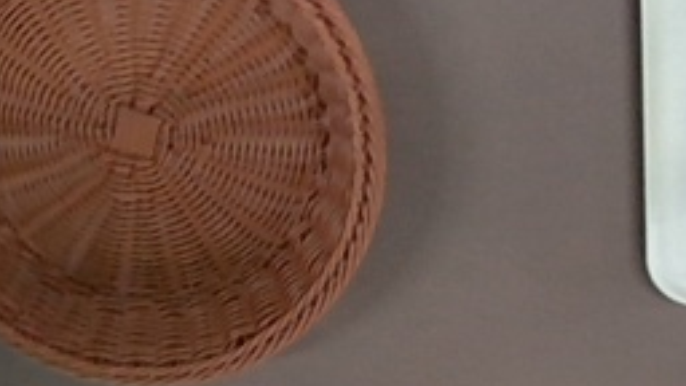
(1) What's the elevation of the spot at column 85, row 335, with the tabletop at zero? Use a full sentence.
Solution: Relative to the tabletop, the height of the spot at column 85, row 335 is 3.9 cm.
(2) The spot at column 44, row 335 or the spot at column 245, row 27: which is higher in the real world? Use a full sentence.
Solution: Of the spot at column 44, row 335 and the spot at column 245, row 27, the spot at column 44, row 335 is higher.
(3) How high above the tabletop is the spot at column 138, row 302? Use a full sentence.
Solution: Relative to the tabletop, the height of the spot at column 138, row 302 is 1.9 cm.
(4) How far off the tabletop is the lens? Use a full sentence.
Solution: The camera is 60.0 cm above the tabletop.
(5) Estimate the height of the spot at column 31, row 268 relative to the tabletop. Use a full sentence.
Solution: The spot at column 31, row 268 is 2.1 cm above the tabletop.
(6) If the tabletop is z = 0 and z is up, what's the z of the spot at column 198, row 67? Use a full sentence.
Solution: Measured up from the tabletop, the spot at column 198, row 67 is at 1.7 cm.
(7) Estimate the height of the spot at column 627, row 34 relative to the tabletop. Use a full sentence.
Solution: The spot at column 627, row 34 is 0.0 cm above the tabletop.
